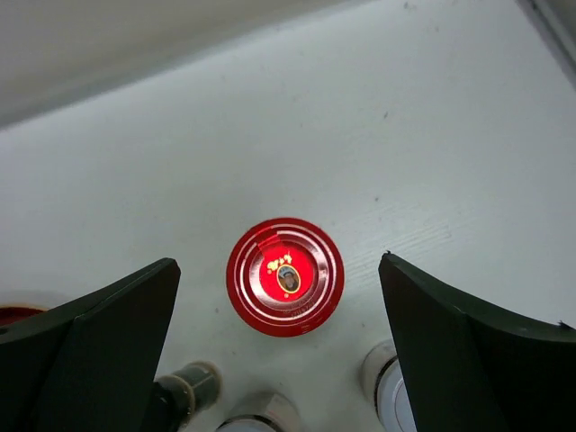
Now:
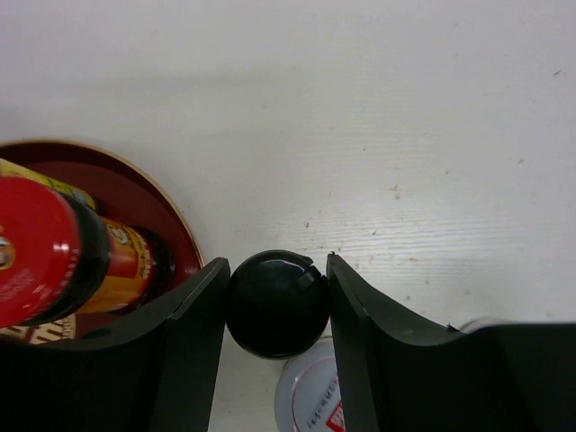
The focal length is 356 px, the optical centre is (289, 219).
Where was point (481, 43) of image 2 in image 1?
[318, 113]
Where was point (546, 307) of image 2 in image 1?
hidden
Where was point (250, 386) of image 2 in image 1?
out of view
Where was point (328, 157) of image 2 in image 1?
[219, 250]
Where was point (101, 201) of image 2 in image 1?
hidden
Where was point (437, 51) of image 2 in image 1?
[284, 130]
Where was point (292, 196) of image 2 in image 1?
[199, 293]
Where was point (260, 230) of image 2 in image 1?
[180, 331]
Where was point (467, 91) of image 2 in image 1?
[317, 156]
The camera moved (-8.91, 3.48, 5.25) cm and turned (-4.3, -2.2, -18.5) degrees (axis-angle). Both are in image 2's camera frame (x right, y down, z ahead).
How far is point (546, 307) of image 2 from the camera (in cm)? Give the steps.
In image 1: hidden, so can't triangulate
Depth ≈ 26.1 cm
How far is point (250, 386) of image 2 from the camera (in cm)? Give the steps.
In image 1: out of view, so can't triangulate
Depth ≈ 26.0 cm
